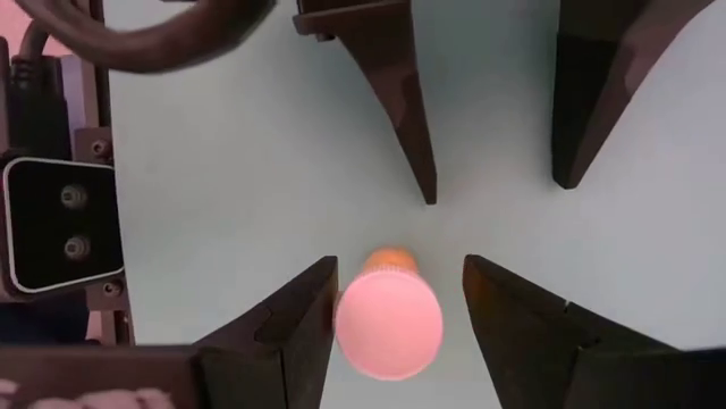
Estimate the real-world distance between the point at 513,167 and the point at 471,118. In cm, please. 2.5
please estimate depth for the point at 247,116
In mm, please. 149
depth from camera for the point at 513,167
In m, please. 0.142
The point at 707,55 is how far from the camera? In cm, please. 13.5
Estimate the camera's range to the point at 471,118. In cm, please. 14.3
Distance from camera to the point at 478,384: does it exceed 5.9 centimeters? Yes.
